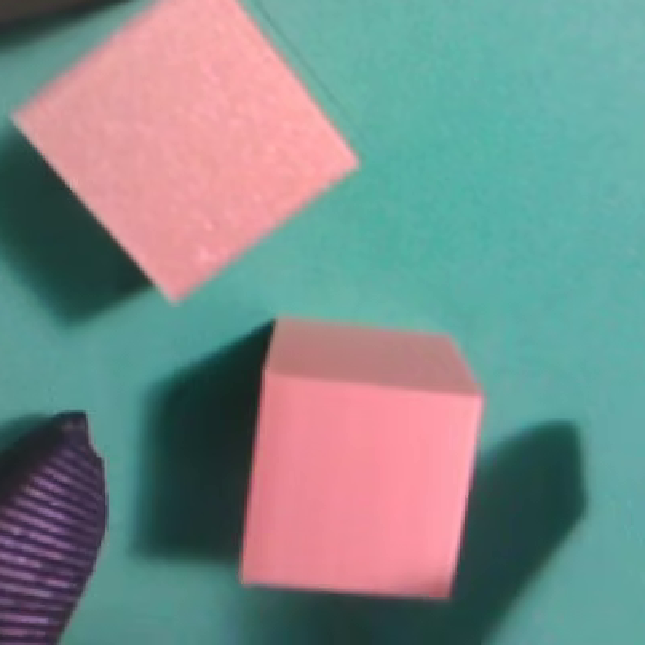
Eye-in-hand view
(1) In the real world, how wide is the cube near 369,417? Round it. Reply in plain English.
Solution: My estimate is 1 in.
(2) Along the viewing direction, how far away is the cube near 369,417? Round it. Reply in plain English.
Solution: About 4 in.
